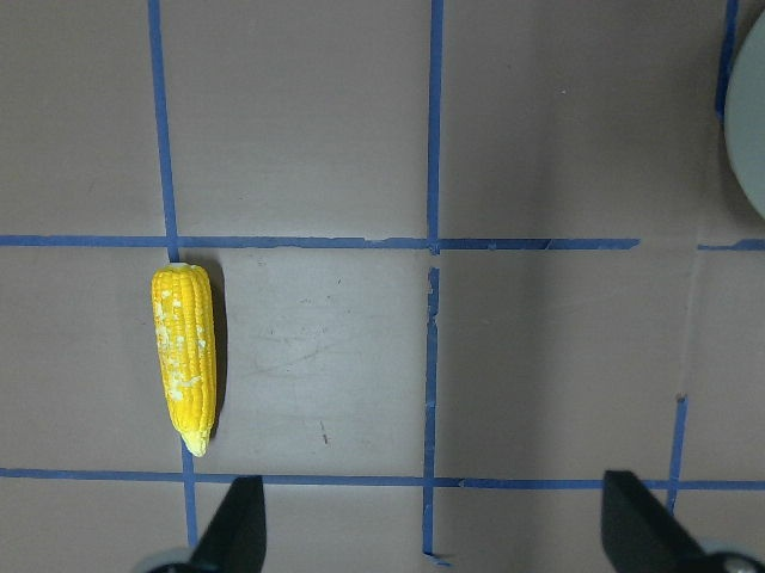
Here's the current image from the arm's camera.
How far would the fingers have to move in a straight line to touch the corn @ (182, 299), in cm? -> 35.6 cm
